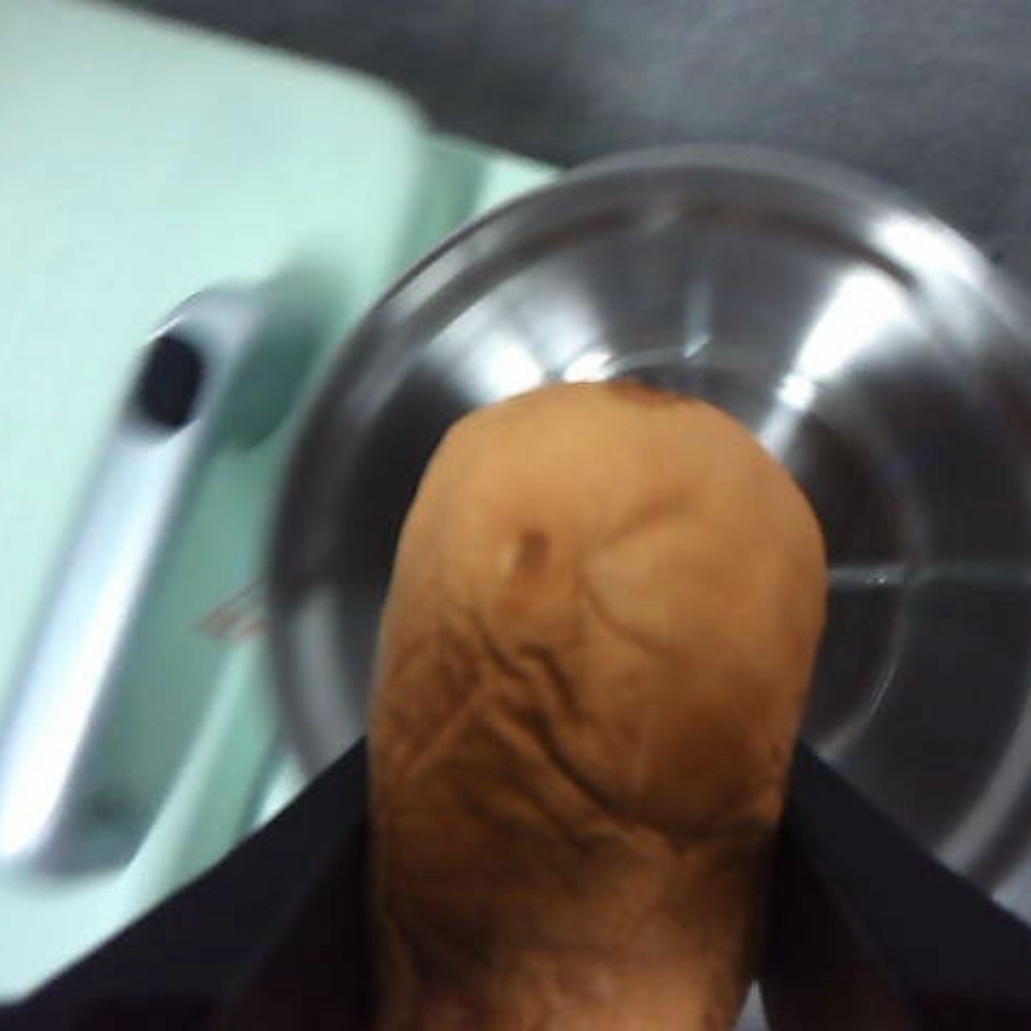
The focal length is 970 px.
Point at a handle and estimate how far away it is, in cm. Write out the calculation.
Location: (117, 675)
Edges: (42, 872), (266, 284)
Apparent span = √((266 - 42)² + (872 - 284)²) = 629 px
Physical span ≈ 13.9 cm
Depth = focal length × physical span / apparent span = 970 × 13.9 / 629 = 21.4 cm
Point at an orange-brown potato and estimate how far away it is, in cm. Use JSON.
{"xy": [602, 621], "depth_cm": 7.9}
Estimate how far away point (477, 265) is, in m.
0.175
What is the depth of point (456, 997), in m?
0.083
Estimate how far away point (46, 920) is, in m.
0.245
